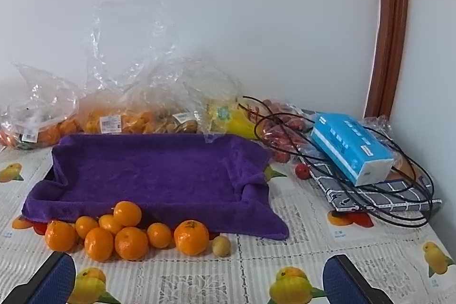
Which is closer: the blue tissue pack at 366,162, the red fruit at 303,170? the blue tissue pack
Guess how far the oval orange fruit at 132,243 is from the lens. about 33.6 cm
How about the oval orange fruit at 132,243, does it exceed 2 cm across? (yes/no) yes
